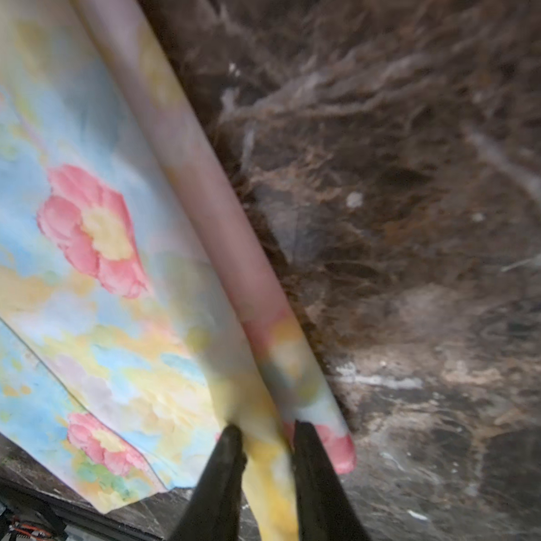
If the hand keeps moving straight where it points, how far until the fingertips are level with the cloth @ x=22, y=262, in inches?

1.3 inches forward.

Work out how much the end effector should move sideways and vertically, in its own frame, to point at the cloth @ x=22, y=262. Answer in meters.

Go 0.087 meters left and 0.041 meters up.

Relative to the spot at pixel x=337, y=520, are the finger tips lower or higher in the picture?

The finger tips are higher in the picture.

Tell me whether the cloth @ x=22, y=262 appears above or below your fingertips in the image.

The cloth @ x=22, y=262 appears above the fingertips in the image.

